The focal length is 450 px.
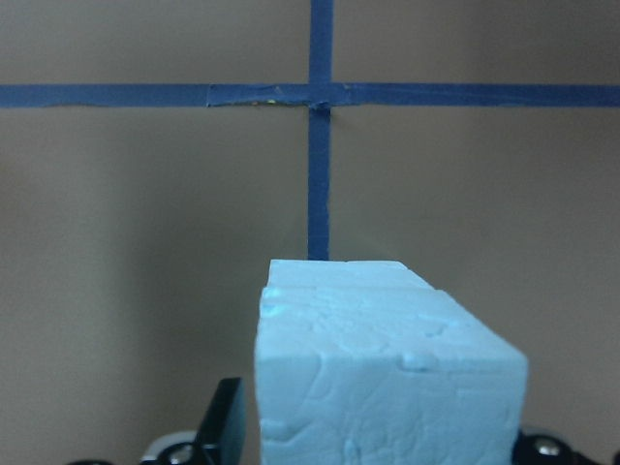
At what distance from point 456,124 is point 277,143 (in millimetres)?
83

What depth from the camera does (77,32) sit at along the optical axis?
19.6 centimetres

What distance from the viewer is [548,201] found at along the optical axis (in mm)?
213

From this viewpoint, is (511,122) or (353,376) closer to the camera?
(353,376)

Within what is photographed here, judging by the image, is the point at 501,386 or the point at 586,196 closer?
the point at 501,386

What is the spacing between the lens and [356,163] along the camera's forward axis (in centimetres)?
20.8

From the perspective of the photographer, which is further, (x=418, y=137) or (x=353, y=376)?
(x=418, y=137)

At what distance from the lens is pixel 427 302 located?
0.15 metres

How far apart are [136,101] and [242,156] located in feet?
0.17

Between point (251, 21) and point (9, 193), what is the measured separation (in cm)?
13.4

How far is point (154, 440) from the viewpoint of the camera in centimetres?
22.3

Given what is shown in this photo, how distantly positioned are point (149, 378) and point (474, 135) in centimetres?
19.3

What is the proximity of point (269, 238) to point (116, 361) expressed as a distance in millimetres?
95

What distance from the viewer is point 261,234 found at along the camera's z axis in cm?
21.1

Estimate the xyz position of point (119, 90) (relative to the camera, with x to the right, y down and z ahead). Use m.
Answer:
(-0.086, -0.064, 0.200)

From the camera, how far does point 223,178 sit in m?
0.21

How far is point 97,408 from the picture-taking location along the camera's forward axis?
220mm

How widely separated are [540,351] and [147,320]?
19.3 centimetres

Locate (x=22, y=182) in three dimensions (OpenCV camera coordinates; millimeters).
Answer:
(-132, -24, 204)

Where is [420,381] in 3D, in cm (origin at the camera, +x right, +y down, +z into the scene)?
(2.6, 3.5, 10.7)

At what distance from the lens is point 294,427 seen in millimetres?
107
